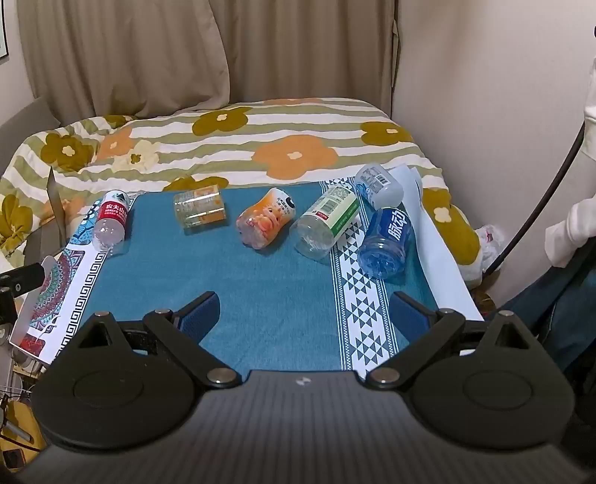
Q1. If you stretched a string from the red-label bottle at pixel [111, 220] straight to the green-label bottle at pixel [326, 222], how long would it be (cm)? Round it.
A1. ~36 centimeters

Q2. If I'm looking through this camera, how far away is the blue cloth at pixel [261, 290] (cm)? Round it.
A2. That's 36 centimeters.

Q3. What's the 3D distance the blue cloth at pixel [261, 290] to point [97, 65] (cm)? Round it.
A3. That's roughly 176 centimeters.

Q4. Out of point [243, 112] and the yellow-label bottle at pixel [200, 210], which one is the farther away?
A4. Point [243, 112] is the farther one.

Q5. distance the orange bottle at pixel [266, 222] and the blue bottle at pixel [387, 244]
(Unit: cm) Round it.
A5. It comes to 17 centimeters.

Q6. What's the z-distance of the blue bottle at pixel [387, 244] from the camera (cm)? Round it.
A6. The blue bottle at pixel [387, 244] sits about 34 centimeters away.

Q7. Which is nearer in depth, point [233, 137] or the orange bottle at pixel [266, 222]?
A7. That's the orange bottle at pixel [266, 222].

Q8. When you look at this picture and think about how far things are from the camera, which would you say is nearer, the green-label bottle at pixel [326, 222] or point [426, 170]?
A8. Looks like the green-label bottle at pixel [326, 222].

